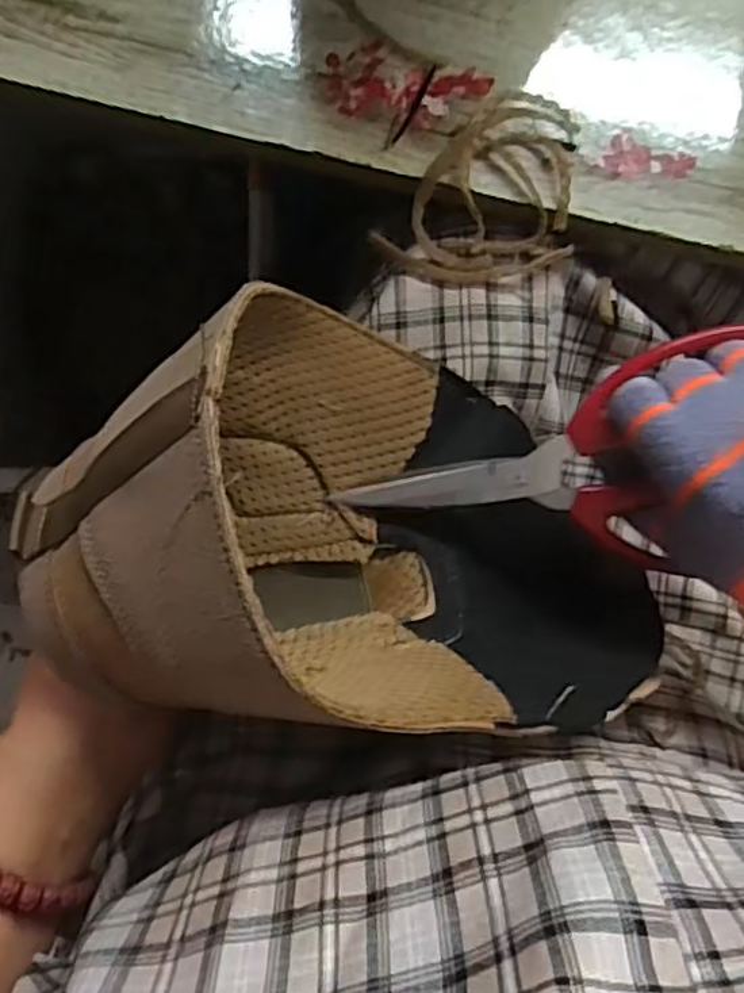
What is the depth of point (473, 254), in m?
0.34
